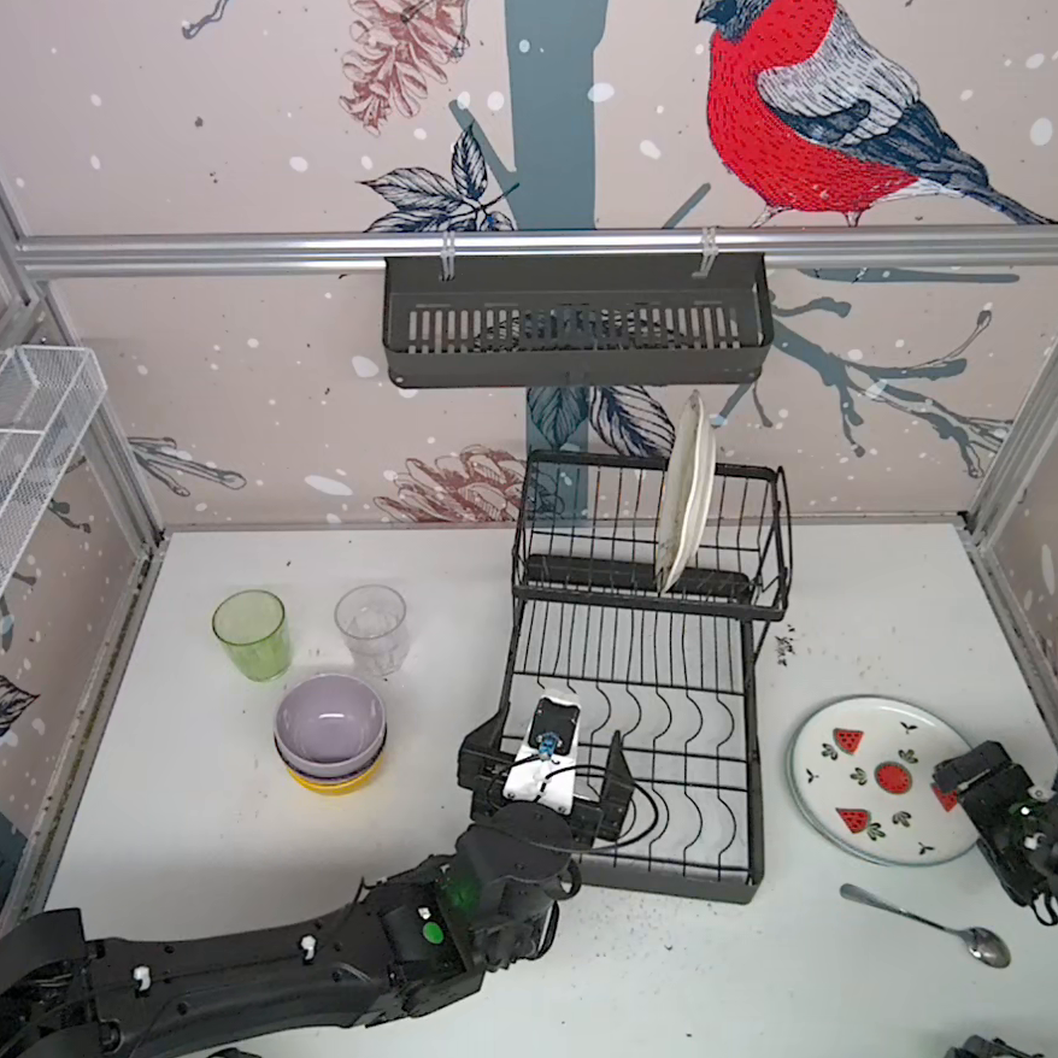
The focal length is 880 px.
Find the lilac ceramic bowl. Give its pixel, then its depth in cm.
(333, 727), 95.9 cm
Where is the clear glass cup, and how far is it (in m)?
(371, 617), 1.086 m
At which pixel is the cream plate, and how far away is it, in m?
(687, 506), 0.767 m
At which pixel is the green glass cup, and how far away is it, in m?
(251, 624), 1.027 m
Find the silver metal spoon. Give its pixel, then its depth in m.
(988, 945), 0.867 m
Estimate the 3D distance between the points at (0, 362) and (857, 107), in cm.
90.2
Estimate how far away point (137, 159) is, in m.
0.902
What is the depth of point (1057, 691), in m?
1.105
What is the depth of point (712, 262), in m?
0.930
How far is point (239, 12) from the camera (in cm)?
80.0
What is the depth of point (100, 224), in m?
0.935
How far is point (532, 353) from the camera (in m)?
1.078
